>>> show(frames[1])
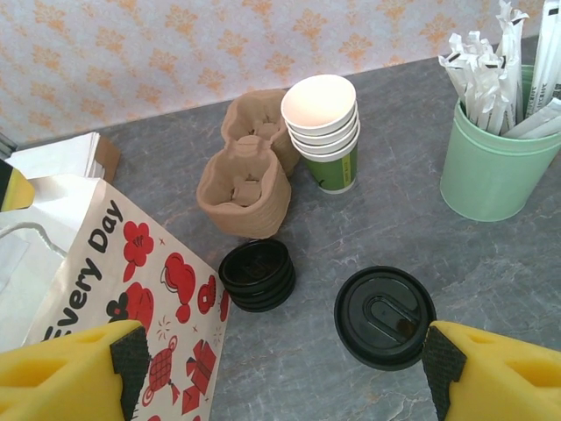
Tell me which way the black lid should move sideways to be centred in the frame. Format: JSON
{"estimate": "left"}
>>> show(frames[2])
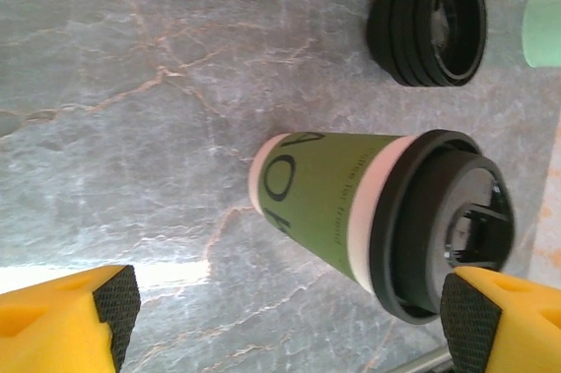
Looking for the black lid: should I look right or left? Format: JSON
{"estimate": "right"}
